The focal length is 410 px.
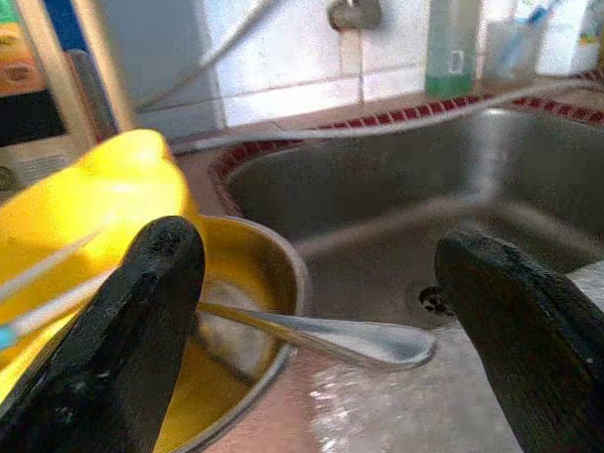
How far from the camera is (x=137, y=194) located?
0.20m

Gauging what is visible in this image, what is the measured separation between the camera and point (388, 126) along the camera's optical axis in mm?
460

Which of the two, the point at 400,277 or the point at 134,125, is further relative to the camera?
the point at 400,277

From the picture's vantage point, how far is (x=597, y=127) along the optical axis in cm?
41.8

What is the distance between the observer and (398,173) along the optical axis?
19.49 inches

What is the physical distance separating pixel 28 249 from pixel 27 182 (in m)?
0.12

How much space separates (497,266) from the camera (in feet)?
0.26

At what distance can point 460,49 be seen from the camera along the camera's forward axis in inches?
19.45

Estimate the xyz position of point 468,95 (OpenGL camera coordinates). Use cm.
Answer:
(21.6, 16.9, -52.0)

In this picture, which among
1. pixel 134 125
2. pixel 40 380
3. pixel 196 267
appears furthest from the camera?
pixel 134 125

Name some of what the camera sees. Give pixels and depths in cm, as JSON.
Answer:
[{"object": "spoon", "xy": [341, 338], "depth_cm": 13.0}, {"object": "metal bowl", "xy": [281, 274], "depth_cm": 18.8}]

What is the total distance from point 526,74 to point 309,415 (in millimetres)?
565

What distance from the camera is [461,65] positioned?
1.651ft

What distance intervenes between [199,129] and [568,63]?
506mm

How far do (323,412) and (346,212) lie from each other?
1.250 ft

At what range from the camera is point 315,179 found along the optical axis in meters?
0.46

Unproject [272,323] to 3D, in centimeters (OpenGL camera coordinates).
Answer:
(-1.1, -3.6, -15.0)

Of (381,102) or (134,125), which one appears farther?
(381,102)
